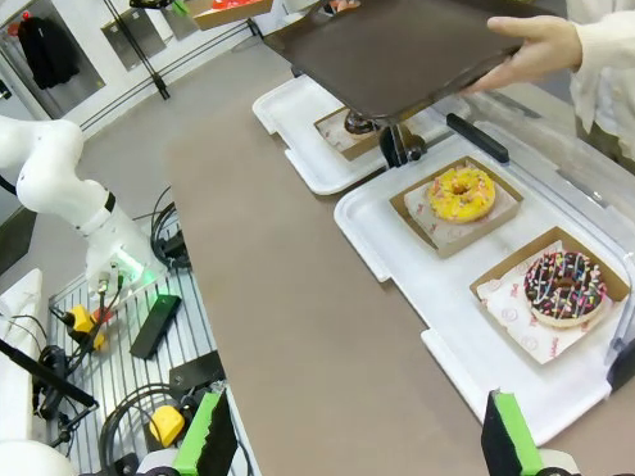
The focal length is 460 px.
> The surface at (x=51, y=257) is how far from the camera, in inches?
113.1 in.
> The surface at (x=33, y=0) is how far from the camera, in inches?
120.4 in.
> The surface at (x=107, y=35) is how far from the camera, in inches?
142.3 in.
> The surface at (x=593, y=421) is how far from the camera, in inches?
15.2 in.
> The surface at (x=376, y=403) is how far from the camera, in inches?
19.6 in.
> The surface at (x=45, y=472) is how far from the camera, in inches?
13.0 in.
